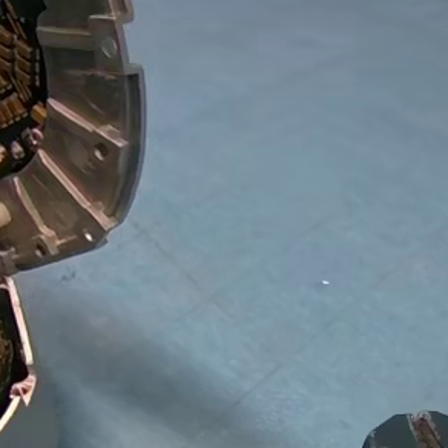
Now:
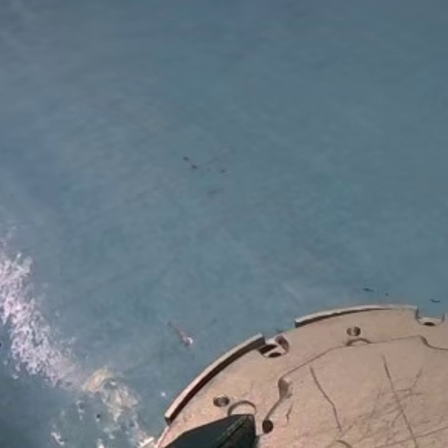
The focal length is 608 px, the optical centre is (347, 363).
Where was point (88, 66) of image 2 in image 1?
out of view
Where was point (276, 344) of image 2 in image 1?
out of view
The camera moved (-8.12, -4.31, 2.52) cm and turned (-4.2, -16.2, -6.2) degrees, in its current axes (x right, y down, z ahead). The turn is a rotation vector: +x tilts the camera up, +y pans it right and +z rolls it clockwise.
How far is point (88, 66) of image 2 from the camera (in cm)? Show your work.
In image 1: out of view, so can't triangulate
Depth ~ 29.9 cm
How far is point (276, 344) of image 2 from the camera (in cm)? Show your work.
In image 1: out of view, so can't triangulate
Depth ~ 12.8 cm
